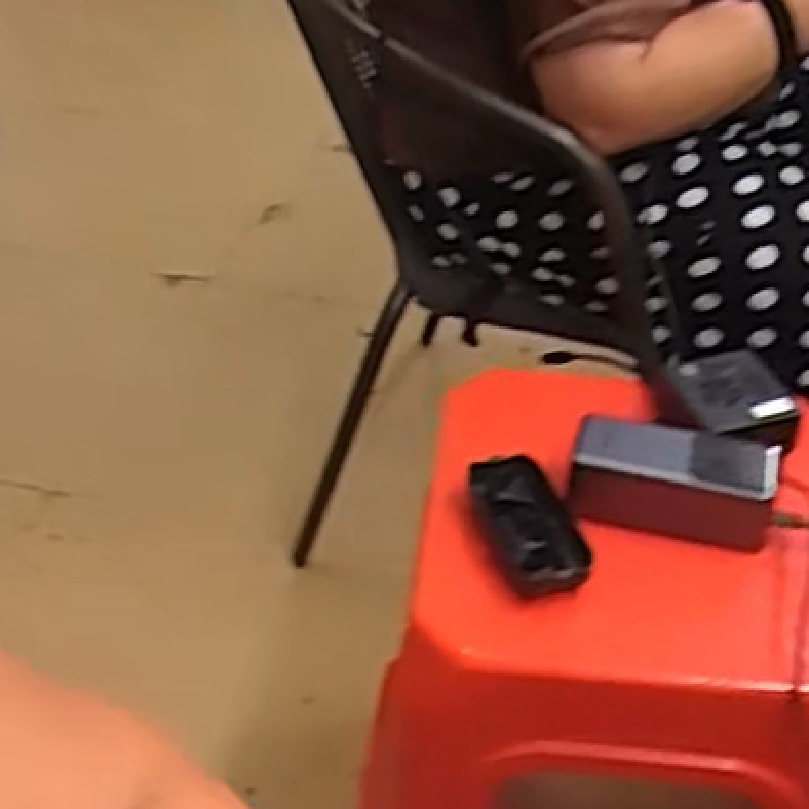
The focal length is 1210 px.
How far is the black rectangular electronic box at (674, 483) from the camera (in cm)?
78.6
